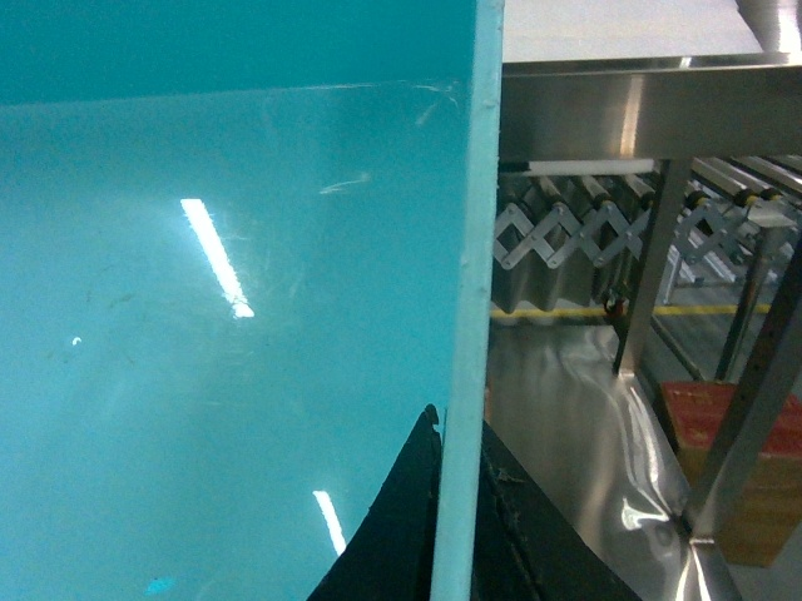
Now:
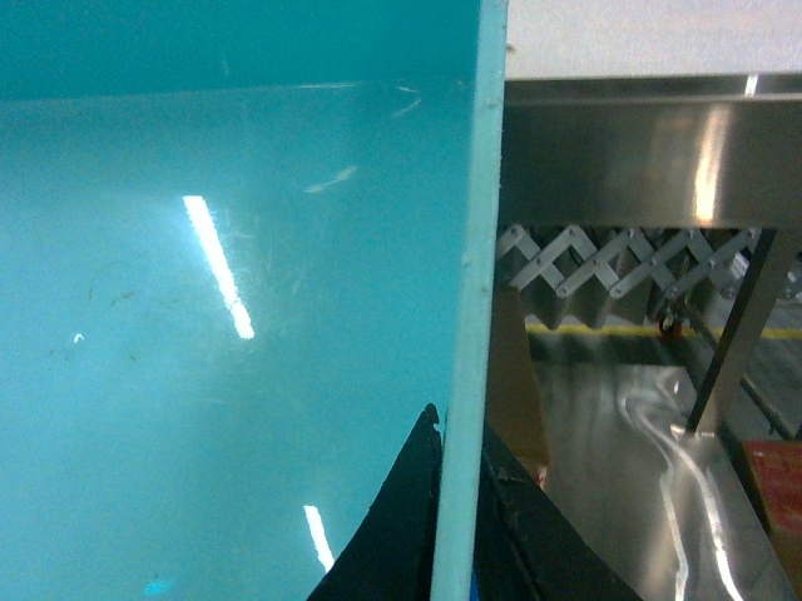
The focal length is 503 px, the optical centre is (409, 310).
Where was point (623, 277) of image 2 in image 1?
[557, 249]
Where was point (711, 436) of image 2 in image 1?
[631, 376]
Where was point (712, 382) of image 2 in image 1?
[628, 326]
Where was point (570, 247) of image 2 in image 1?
[511, 224]
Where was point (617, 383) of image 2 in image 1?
[559, 342]
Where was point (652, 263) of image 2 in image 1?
[580, 236]
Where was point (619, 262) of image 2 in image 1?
[553, 237]
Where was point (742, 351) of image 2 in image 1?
[649, 299]
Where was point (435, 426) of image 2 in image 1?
on the gripper
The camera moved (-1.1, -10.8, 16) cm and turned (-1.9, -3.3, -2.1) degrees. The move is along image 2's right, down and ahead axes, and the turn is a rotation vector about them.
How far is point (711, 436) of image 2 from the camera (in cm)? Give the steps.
In image 1: (631, 376)
Lens distortion: small
With the camera's turn undone = (631, 376) rotated by (1.9, 3.3, 2.1) degrees = (663, 369)
Disparity in y = 369 − 436 = -67 px
Pixels from centre = 369 − 310 = 59 px
Depth = (focal length × move down − pixels from centre × move ahead) ÷ disparity = (503 × (-10.8) − 59 × 16) ÷ (-67) = (-5432.4 − 944) ÷ (-67) = -6376.4 ÷ (-67) = 95.2 cm
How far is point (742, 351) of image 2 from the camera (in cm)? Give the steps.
In image 1: (649, 299)
Lens distortion: small
With the camera's turn undone = (649, 299) rotated by (1.9, 3.3, 2.1) degrees = (686, 291)
Disparity in y = 291 − 351 = -60 px
Pixels from centre = 291 − 310 = -19 px
Depth = (focal length × move down − pixels from centre × move ahead) ÷ disparity = (503 × (-10.8) − (-19) × 16) ÷ (-60) = (-5432.4 − (-304)) ÷ (-60) = -5128.4 ÷ (-60) = 85.5 cm
